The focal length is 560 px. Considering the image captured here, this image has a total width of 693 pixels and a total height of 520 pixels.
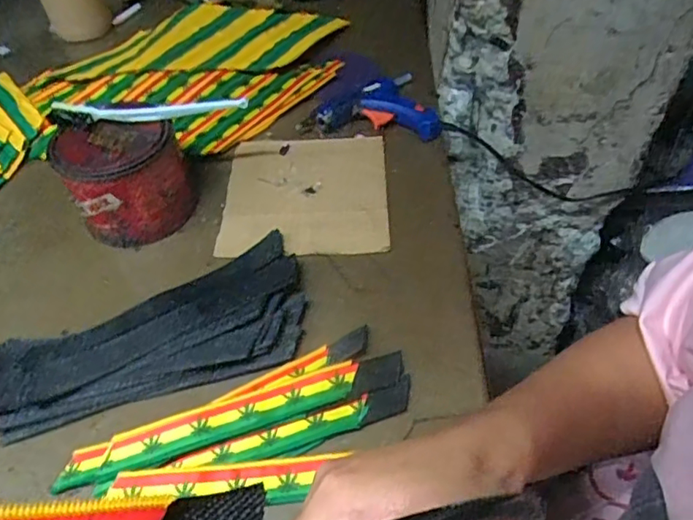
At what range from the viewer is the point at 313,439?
37.5cm

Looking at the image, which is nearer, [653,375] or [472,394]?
[653,375]

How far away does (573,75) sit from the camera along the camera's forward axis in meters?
0.504

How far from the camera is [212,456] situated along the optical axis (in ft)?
1.210

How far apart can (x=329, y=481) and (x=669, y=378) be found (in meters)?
0.221

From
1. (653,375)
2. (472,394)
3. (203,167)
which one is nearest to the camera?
(653,375)

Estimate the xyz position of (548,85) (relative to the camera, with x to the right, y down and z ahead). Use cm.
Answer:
(18.5, -16.1, 51.6)

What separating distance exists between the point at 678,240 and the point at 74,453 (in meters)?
0.721

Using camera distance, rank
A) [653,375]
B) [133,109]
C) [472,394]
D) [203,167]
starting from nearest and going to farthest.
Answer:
[653,375] < [472,394] < [133,109] < [203,167]

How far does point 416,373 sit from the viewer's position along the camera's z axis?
0.407 metres

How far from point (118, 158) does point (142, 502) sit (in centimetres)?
36.8

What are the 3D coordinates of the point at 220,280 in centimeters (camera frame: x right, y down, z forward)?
(-10.4, 1.7, 45.7)

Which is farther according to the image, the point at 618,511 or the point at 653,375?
the point at 618,511

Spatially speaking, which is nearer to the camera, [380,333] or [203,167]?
[380,333]

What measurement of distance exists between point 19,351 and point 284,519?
0.767 feet

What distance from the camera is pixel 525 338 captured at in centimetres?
85.2

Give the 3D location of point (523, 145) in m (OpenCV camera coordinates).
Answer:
(0.180, -0.116, 0.572)

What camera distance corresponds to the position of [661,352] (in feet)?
1.082

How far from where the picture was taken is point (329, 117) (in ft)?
1.937

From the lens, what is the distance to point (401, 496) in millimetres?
210

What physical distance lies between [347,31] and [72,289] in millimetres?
449

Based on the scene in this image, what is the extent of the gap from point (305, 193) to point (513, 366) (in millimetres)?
527

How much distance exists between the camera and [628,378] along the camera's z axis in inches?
12.86
